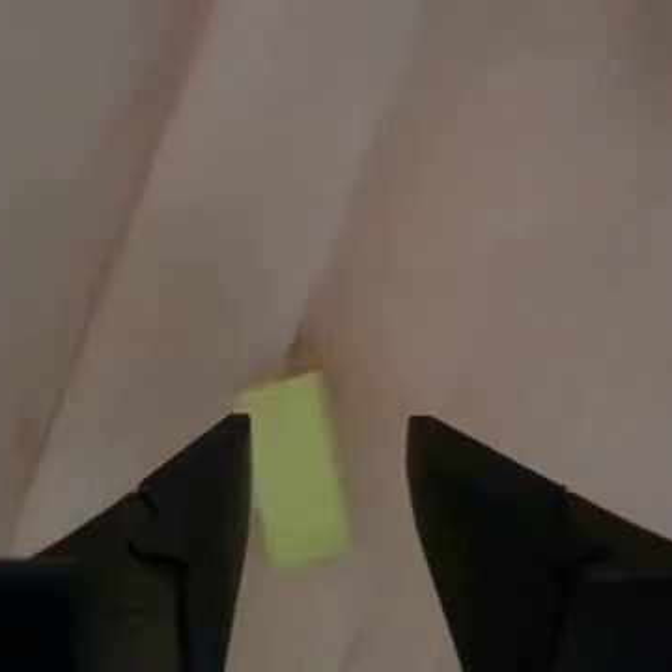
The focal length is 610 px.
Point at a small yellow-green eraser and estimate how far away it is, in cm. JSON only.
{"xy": [295, 469], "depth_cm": 15.4}
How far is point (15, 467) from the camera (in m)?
0.142
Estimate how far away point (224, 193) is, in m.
0.146
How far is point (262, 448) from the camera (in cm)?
15.1
